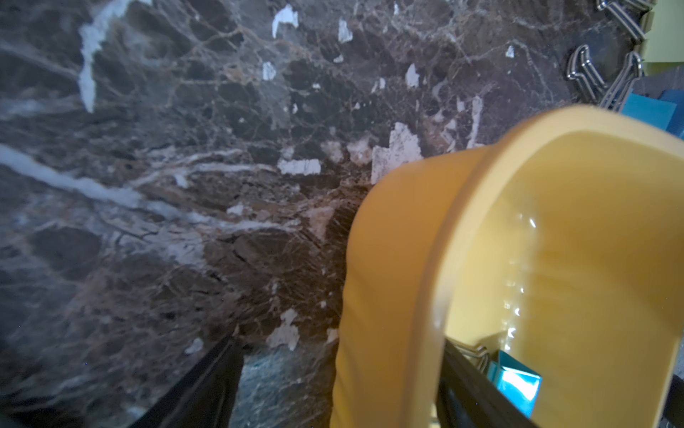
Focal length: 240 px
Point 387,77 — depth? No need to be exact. 11 centimeters
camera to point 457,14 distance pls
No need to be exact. 12 centimeters
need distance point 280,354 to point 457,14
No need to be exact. 18 centimeters
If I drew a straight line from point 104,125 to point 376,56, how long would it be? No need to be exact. 10 centimeters
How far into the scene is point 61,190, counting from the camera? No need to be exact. 7 centimeters
